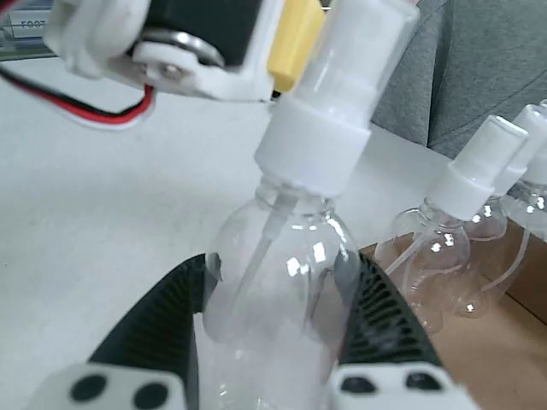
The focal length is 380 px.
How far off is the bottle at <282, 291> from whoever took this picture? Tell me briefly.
The bottle at <282, 291> sits 107 mm from the camera.

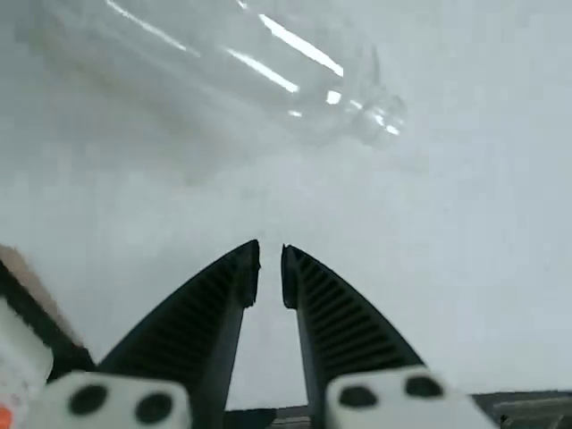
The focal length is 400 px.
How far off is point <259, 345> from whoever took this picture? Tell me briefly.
Point <259, 345> sits 210 mm from the camera.

